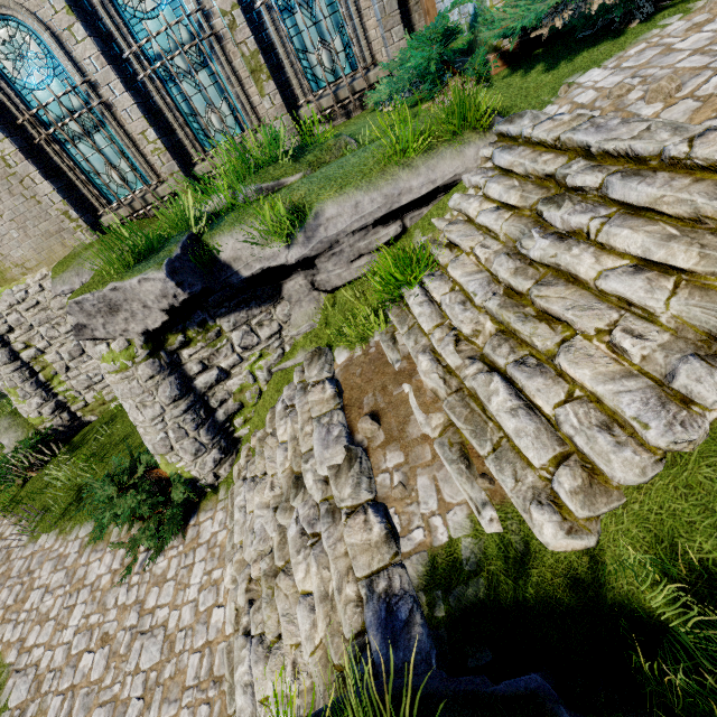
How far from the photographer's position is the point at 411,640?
288 cm

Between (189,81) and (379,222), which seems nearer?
(379,222)

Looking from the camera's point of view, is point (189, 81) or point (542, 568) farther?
point (189, 81)

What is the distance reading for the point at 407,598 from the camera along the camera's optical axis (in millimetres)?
3098

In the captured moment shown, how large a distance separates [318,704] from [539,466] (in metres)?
2.98

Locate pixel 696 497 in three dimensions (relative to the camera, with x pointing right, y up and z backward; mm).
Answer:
(2157, -891, -2289)

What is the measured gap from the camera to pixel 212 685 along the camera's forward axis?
4836 millimetres

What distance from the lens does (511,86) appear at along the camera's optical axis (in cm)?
577

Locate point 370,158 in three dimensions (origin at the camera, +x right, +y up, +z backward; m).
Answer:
(0.19, 3.15, -5.65)

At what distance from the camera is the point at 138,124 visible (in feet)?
27.0

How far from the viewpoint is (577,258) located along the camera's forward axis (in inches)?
131

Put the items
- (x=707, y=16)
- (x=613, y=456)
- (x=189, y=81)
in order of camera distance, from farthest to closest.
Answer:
(x=189, y=81)
(x=707, y=16)
(x=613, y=456)

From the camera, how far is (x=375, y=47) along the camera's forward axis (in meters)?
8.19

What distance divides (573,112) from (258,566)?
24.0 feet

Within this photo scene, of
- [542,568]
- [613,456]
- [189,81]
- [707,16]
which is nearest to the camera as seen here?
[613,456]

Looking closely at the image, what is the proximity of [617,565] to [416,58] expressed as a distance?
302 inches

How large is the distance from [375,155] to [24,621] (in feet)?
36.1

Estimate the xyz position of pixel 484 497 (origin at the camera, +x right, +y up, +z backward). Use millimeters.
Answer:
(1154, -1277, -3283)

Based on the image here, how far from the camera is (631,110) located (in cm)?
370

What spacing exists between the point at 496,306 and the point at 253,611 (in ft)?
16.2

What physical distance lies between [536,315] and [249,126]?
8.71m

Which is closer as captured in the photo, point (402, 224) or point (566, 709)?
point (566, 709)

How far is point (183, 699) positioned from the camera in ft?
16.2
